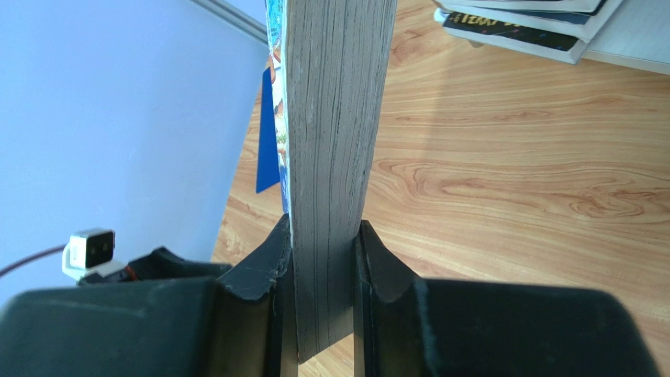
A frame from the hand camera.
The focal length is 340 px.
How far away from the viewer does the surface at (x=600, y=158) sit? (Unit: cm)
27.8 centimetres.
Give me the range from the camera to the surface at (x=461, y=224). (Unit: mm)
356 millimetres.
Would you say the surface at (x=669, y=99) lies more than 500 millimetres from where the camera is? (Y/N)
N.
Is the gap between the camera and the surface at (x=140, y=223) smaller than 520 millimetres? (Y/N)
N.
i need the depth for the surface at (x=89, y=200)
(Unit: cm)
70.1 centimetres.
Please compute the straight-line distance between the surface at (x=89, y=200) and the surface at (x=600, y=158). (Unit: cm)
84.6 centimetres.
